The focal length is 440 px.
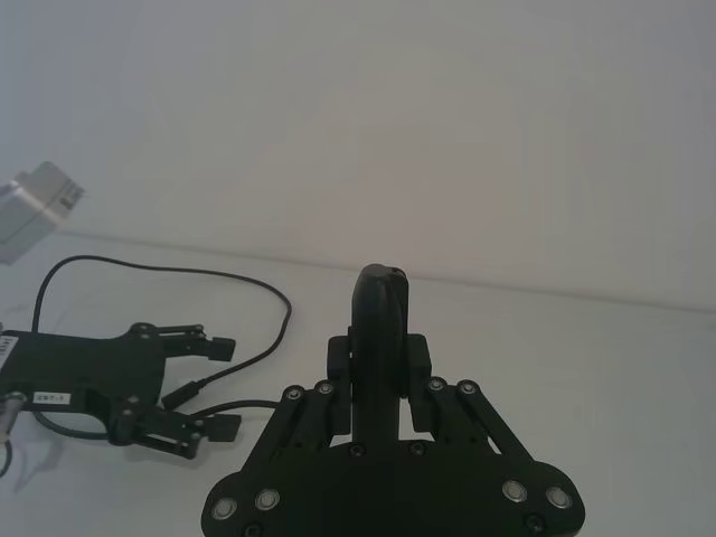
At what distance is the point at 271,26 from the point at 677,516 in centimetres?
51.0

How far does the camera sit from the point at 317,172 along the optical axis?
507 millimetres

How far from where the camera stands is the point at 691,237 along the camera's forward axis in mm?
452

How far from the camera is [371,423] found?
157mm

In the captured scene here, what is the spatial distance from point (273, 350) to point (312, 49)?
300 millimetres

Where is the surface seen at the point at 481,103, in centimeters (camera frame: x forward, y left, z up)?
(43.5, -12.1, 16.4)

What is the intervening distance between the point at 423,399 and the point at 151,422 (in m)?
0.194

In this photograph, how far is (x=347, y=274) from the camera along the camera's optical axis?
0.513 meters

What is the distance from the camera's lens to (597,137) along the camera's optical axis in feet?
1.409

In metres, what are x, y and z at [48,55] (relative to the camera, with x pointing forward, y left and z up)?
(0.501, 0.358, 0.245)

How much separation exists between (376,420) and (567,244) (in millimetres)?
407

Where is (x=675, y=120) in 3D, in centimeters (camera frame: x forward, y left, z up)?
(40.9, -29.6, 14.0)

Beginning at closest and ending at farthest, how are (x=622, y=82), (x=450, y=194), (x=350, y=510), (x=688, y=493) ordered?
(x=350, y=510), (x=688, y=493), (x=622, y=82), (x=450, y=194)

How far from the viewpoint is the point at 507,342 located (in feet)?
1.269

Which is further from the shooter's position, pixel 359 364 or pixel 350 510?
pixel 359 364

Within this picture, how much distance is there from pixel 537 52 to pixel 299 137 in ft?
0.832

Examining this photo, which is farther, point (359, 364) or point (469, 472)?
point (359, 364)

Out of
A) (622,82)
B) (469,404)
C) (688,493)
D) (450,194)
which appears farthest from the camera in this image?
(450,194)

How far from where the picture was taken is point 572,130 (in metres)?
0.431

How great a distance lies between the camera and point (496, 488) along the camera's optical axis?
0.102 meters

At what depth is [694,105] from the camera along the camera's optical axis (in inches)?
15.79

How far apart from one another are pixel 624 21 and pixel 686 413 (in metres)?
0.331

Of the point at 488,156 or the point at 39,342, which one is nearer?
the point at 39,342
